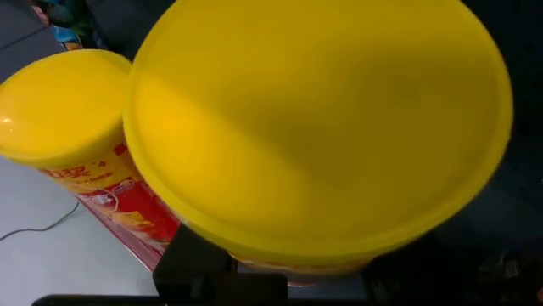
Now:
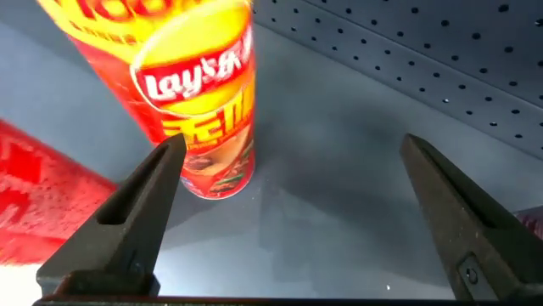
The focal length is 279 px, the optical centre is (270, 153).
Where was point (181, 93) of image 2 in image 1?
moved
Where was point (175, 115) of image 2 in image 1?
moved
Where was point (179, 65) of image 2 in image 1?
moved
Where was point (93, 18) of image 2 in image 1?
moved
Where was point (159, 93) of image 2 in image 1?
moved
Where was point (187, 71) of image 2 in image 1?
moved
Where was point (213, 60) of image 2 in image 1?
moved
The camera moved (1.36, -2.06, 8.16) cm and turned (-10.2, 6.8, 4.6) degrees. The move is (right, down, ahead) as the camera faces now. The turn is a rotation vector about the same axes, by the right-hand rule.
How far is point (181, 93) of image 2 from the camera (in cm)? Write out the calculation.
In image 1: it moved, so can't triangulate
Depth ≈ 10.1 cm
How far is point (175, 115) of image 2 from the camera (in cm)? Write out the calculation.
In image 1: it moved, so can't triangulate
Depth ≈ 11.2 cm
